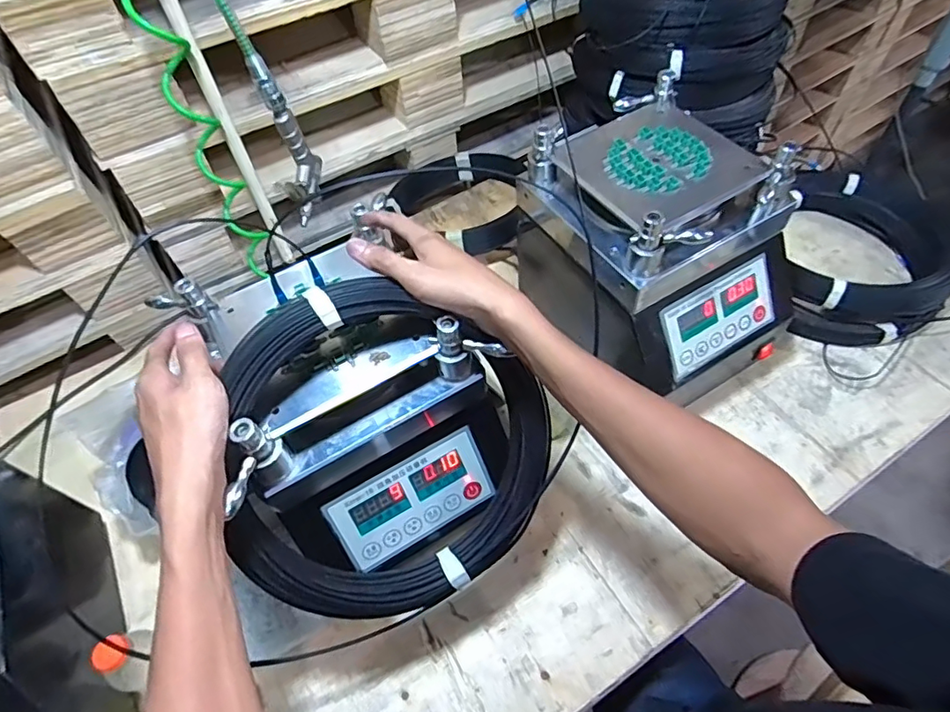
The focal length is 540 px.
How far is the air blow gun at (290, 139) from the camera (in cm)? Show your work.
Edge pixels: (253, 52), (307, 223)
Actual size: about 20.4 cm
Size in the image = sqrt((307 - 253)^2 + (223 - 52)^2) = 179 px
Distance from the camera = focal length * actual size / size in the image = 540 * 20.4 / 179 = 61.5 cm
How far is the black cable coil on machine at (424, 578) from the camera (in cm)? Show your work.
Edge pixels: (381, 278), (381, 618)
Actual size: about 29.8 cm
Size in the image = 618 - 278 = 340 px
Distance from the camera = focal length * actual size / size in the image = 540 * 29.8 / 340 = 47.3 cm
